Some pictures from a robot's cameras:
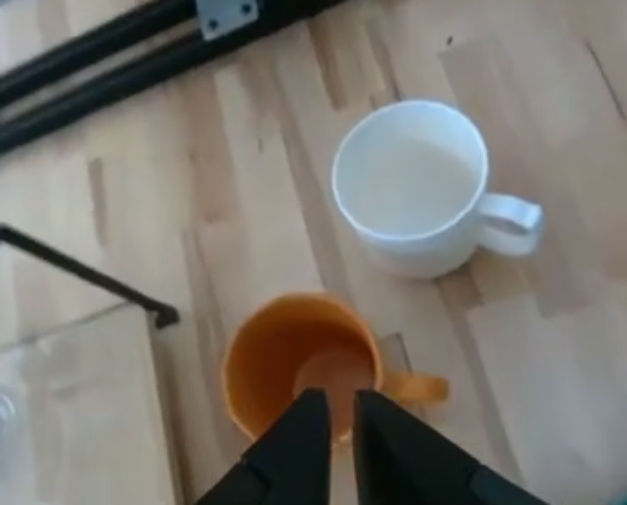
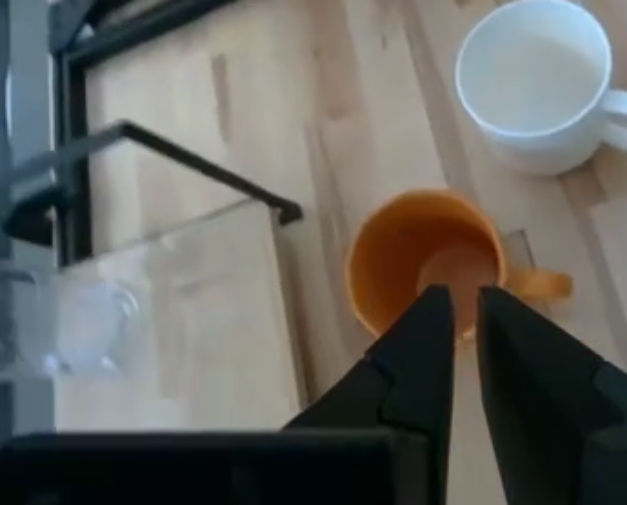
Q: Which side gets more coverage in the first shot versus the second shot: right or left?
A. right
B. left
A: A
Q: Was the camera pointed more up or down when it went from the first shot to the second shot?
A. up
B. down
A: B
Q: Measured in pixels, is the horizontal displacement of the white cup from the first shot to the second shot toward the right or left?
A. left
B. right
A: B
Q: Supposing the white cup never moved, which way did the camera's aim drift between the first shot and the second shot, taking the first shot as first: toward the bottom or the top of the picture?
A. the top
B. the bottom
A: B
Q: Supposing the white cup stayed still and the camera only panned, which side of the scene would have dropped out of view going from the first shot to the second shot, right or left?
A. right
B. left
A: A
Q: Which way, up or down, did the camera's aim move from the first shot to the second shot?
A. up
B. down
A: B
